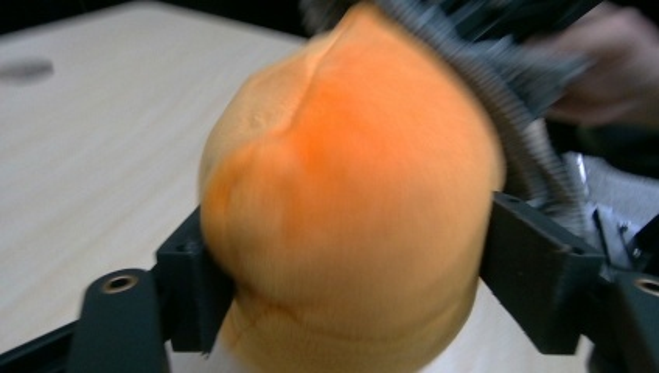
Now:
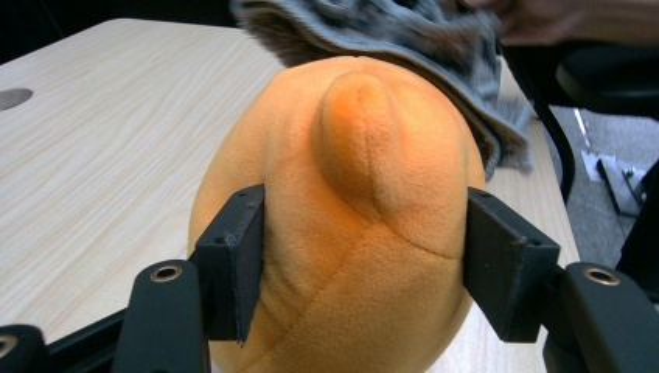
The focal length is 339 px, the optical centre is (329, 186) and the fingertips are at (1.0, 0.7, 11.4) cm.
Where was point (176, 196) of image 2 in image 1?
[188, 197]
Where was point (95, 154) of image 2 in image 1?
[110, 142]
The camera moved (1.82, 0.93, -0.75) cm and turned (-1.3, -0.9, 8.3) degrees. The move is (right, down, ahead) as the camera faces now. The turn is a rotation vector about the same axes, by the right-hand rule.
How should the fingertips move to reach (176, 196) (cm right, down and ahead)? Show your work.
Match in image 1: (188, 197)
Lens distortion: small
Without the rotation = (188, 197) rotated by (1.3, 0.9, -8.3) degrees = (197, 209)
Shift in x = 197 - 176 = 21 px
Pixels from centre = 197 - 329 = -132 px
Depth = (focal length · move right - pixels from centre · move ahead) / shift = (339 · 1.82 - (-132) · (-0.75)) / 21 = (616.98 - 99) / 21 = 517.98 / 21 = 24.7 cm
Right of the camera = (x - centre x) · depth / focal length = (176 - 329) · 24.7 / 339 = -11.1 cm
Down from the camera = (y - centre y) · depth / focal length = (196 - 186) · 24.7 / 339 = 0.7 cm
From the fingertips = (right, down, depth) - fingertips = (-11.1, 0.7, 24.7) - (1.0, 0.7, 11.4) = (-12.1, 0.0, 13.3) cm
Is that point where the fingertips would close? no
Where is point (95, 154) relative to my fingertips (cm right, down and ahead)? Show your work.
Match in image 1: (110, 142)
Lens distortion: small
Without the rotation = (110, 142) rotated by (1.3, 0.9, -8.3) degrees = (112, 166)
Shift in x = 112 - 95 = 17 px
Pixels from centre = 112 - 329 = -217 px
Depth = (focal length · move right - pixels from centre · move ahead) / shift = (339 · 1.82 - (-217) · (-0.75)) / 17 = (616.98 - 162.75) / 17 = 454.23 / 17 = 26.7 cm
Right of the camera ≈ -18.7 cm
Down from the camera ≈ -2.6 cm
From the fingertips = (right, down, depth) - fingertips = (-18.7, -2.6, 26.7) - (1.0, 0.7, 11.4) = (-19.7, -3.3, 15.3) cm
Is that point where the fingertips would close? no
